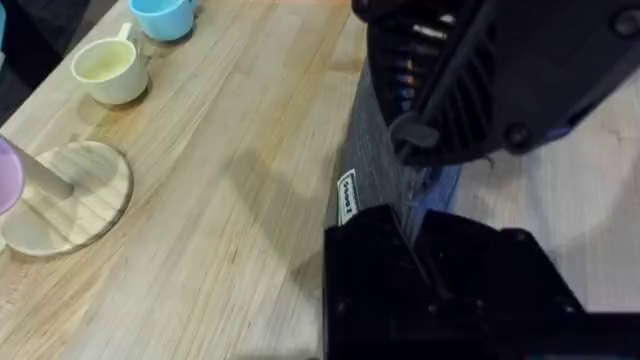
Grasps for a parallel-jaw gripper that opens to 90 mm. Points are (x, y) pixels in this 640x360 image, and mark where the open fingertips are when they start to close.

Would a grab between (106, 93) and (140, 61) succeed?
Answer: No

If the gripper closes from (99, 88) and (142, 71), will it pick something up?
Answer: No

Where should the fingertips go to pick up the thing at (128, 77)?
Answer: [[80, 102], [161, 62]]

